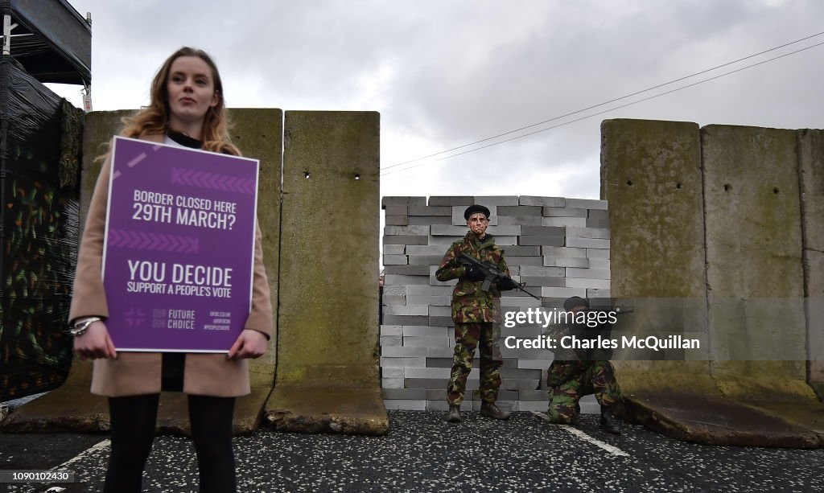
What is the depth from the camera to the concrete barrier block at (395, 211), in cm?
498.8
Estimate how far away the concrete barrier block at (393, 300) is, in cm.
489.1
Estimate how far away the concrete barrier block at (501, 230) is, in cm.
503.5
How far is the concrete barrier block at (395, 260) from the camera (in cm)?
493.0
